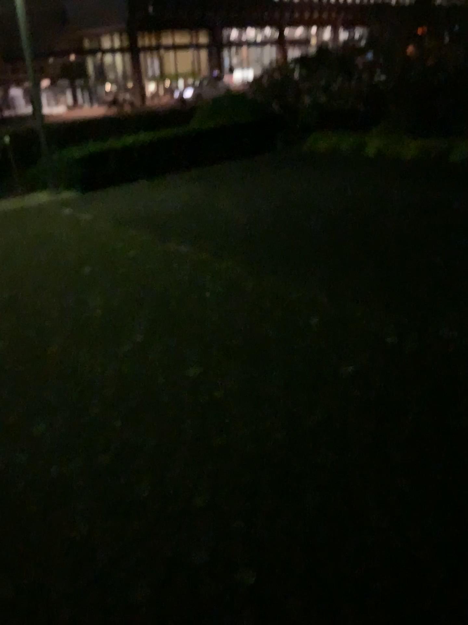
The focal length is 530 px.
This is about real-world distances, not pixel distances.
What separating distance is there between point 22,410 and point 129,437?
2.31 feet

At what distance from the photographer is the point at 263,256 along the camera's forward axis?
490 centimetres

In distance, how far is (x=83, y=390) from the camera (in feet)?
10.0

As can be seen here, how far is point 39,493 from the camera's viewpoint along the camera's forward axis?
7.68 ft

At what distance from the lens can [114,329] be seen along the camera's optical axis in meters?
3.72

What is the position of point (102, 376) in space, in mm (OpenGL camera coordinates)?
(-786, -422, -3180)

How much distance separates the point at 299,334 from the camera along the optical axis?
3484 mm

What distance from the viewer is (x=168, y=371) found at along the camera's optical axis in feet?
10.4

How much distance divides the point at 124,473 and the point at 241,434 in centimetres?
59

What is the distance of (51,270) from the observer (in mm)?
4977

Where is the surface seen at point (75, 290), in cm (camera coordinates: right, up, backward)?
(-133, 13, -445)

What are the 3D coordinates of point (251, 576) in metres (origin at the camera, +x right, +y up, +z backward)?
(0.07, -0.97, -1.90)

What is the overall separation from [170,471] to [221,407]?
507 millimetres

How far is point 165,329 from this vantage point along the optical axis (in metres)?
3.68

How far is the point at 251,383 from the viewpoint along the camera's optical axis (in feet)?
9.86
